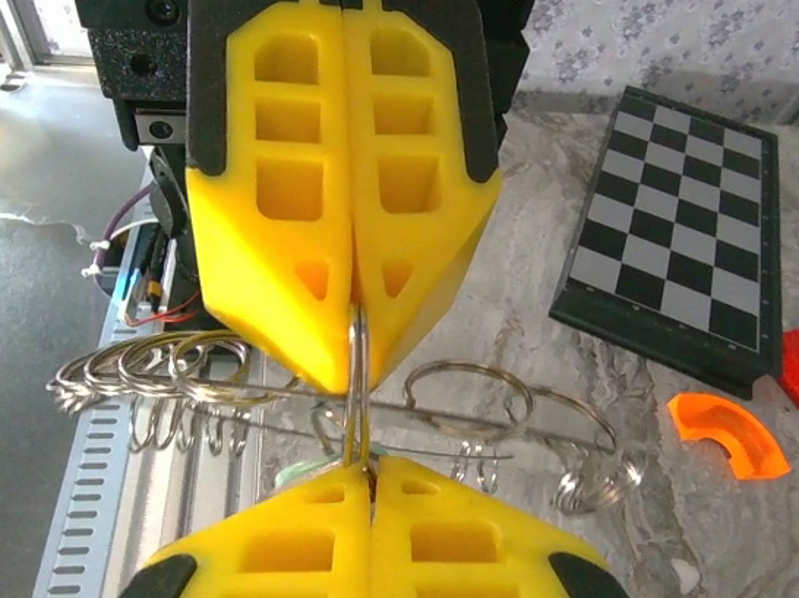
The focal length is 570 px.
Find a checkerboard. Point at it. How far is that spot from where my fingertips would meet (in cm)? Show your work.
Where the fingertips would meet: pixel (371, 491), depth ≈ 9.3 cm
Checkerboard: pixel (673, 260), depth ≈ 51.5 cm
Forward = object depth - fingertip depth = 51.5 - 9.3 = 42.2 cm
Right of the fingertips ≈ 27.9 cm
Down from the fingertips ≈ -4.9 cm
Total distance = √(forward² + right² + down²) = √(42.2² + 27.9² + (-4.9)²) = 50.8 cm
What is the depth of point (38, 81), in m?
0.647
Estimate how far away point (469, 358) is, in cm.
47.6
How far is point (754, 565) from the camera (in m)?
0.395
